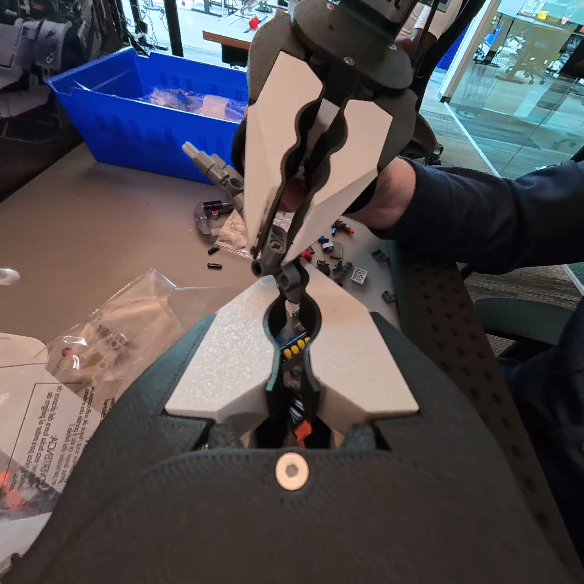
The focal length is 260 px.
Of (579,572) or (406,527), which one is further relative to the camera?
(579,572)

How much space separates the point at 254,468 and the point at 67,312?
29.5 cm

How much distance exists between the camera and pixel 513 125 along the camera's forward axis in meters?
3.145

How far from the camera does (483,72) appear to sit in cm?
332.6

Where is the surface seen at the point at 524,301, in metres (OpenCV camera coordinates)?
(0.430, 0.017, 0.482)

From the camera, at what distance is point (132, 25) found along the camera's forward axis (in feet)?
8.810

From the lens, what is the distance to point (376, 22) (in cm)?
15.0

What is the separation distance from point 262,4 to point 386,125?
2.488 meters

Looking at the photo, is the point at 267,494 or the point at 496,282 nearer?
the point at 267,494

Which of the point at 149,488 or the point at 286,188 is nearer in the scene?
the point at 149,488

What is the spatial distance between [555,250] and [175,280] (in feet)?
1.438

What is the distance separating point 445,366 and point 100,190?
484 millimetres

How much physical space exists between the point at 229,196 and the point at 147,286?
0.167 meters

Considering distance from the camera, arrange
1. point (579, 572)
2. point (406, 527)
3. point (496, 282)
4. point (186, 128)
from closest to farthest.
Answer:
point (406, 527), point (579, 572), point (186, 128), point (496, 282)

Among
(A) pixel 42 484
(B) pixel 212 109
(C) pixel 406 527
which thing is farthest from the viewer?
(B) pixel 212 109

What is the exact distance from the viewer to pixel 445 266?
0.342 meters

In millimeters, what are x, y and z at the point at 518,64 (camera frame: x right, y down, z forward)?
(2827, -2839, 3217)

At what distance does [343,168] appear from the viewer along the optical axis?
0.112 meters

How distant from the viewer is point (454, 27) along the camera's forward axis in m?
1.361

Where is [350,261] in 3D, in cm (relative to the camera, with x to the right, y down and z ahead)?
(7.8, -4.1, 34.9)

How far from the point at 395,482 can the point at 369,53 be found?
0.189 meters

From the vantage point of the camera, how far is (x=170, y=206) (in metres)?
0.369

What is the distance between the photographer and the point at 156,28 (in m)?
2.954
